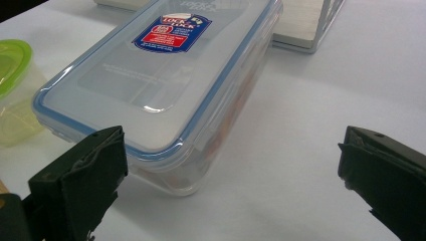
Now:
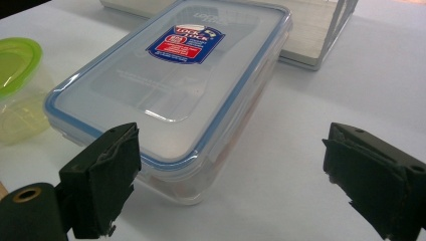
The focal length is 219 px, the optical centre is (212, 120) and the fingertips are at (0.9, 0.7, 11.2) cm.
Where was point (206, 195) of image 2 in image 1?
[201, 185]
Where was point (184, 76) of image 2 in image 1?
[169, 66]
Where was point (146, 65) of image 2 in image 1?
[132, 58]
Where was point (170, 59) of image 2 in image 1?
[156, 50]
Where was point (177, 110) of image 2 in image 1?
[162, 100]
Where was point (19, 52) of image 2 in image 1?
[10, 54]
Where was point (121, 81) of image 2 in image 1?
[108, 76]
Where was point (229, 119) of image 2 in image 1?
[215, 105]
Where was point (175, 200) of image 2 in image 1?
[169, 191]
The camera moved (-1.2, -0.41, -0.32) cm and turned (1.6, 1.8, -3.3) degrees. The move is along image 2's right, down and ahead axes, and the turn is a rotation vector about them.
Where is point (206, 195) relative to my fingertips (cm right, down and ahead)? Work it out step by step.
Same point in image 1: (201, 185)
Lens distortion: small
Corrected for the turn = (201, 185) rotated by (-1.6, -1.8, 3.3) degrees = (190, 191)
Parallax in x = 190 − 206 = -16 px
Pixels from centre = 190 − 212 = -22 px
Depth = (focal length × move right − pixels from centre × move ahead) ÷ parallax = (219 × (-1.2) − (-22) × (-0.32)) ÷ (-16) = (-262.8 − 7.04) ÷ (-16) = -269.84 ÷ (-16) = 16.9 cm
Right of the camera = (x − centre x) × depth ÷ focal length = (206 − 212) × 16.9 ÷ 219 = -0.5 cm
Down from the camera = (y − centre y) × depth ÷ focal length = (195 − 120) × 16.9 ÷ 219 = 5.8 cm
From the fingertips = (right, down, depth) − fingertips = (-0.5, 5.8, 16.9) − (0.9, 0.7, 11.2) = (-1.4, 5.1, 5.7) cm
Is that point where the fingertips would close? no
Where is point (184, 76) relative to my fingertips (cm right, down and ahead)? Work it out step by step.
Same point in image 1: (169, 66)
Lens distortion: small
Corrected for the turn = (169, 66) rotated by (-1.6, -1.8, 3.3) degrees = (165, 70)
Parallax in x = 165 − 184 = -19 px
Pixels from centre = 165 − 212 = -47 px
Depth = (focal length × move right − pixels from centre × move ahead) ÷ parallax = (219 × (-1.2) − (-47) × (-0.32)) ÷ (-19) = (-262.8 − 15.04) ÷ (-19) = -277.84 ÷ (-19) = 14.6 cm
Right of the camera = (x − centre x) × depth ÷ focal length = (184 − 212) × 14.6 ÷ 219 = -1.9 cm
Down from the camera = (y − centre y) × depth ÷ focal length = (76 − 120) × 14.6 ÷ 219 = -2.9 cm
From the fingertips = (right, down, depth) − fingertips = (-1.9, -2.9, 14.6) − (0.9, 0.7, 11.2) = (-2.8, -3.6, 3.4) cm
Is that point where the fingertips would close? no
